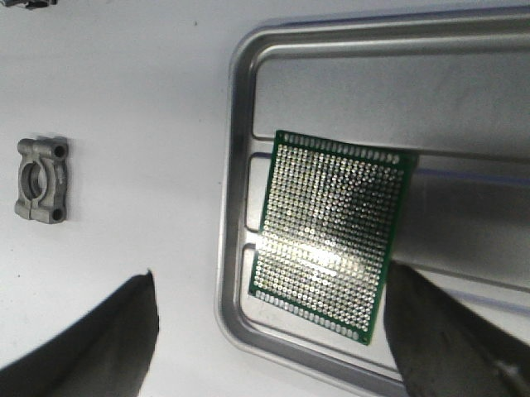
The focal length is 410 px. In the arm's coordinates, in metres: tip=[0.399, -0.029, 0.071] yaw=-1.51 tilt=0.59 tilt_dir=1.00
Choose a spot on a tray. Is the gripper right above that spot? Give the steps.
Tray: at (435, 86)
Where the gripper would land: (342, 260)
Offset right in the picture ≈ 0.036 m
Offset up in the picture ≈ 0.067 m
Picture right, in the arm's axes = (cos(yaw), sin(yaw)) = (cos(-1.51), sin(-1.51)) = (0.061, -0.998)
Picture up, in the arm's axes = (-sin(yaw), cos(yaw)) = (0.998, 0.061)
Move = offset right · picture right + offset up · picture up = 0.036 · (0.061, -0.998) + 0.067 · (0.998, 0.061) = (0.069, -0.032) m
Goal = tip + move = (0.399, -0.029) + (0.069, -0.032) = (0.468, -0.061) m
Length of the move = √(0.069² + (-0.032)²) = 0.076 m
Lined up (within 0.02 m)? 0.076 ≥ 0.02, so no
